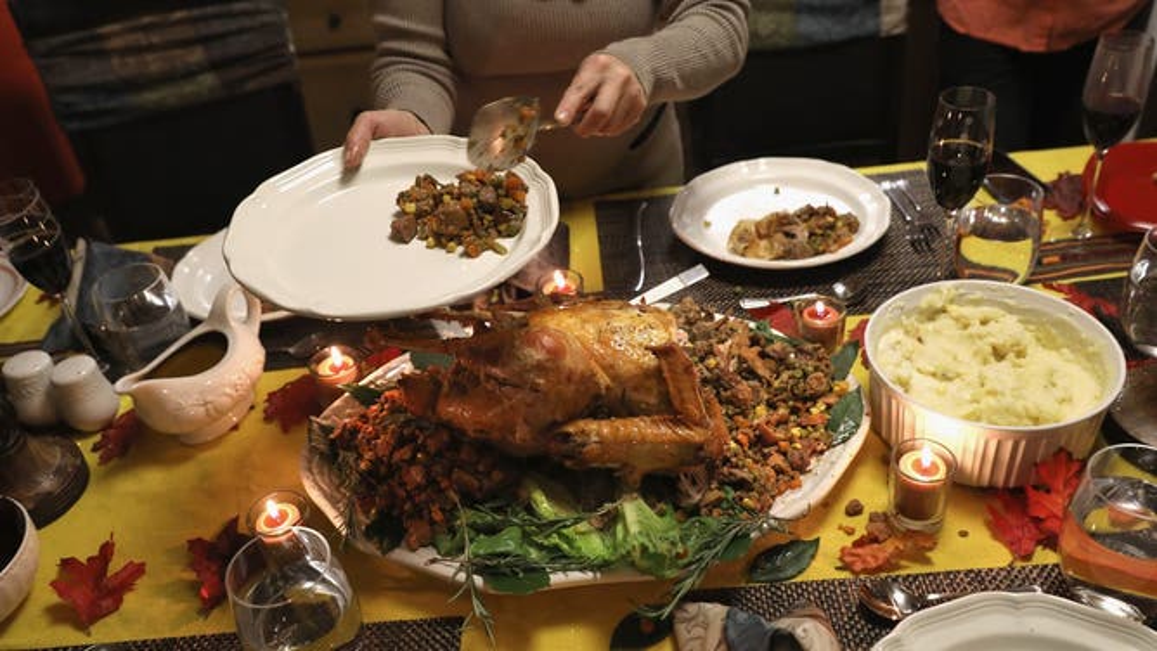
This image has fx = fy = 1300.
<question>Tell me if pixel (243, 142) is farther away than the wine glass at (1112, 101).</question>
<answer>Yes.</answer>
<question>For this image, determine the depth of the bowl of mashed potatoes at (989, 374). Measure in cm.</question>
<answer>107.9 cm.</answer>
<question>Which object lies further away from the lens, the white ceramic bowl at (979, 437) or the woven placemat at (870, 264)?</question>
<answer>The woven placemat.</answer>
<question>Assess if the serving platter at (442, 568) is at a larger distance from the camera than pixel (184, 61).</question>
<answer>No.</answer>
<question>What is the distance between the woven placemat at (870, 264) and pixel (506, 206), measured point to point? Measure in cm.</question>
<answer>43.8 cm.</answer>
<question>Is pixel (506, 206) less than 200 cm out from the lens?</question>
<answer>Yes.</answer>
